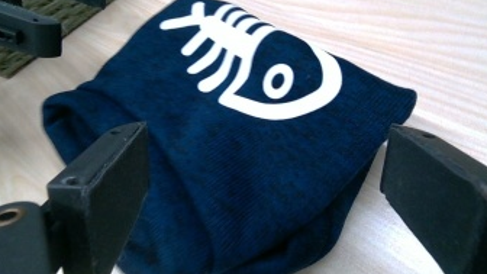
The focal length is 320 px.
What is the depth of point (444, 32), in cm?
23.1
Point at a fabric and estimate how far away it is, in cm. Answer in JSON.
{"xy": [270, 116], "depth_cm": 17.7}
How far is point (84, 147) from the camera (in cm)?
20.5
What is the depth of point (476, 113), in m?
0.192
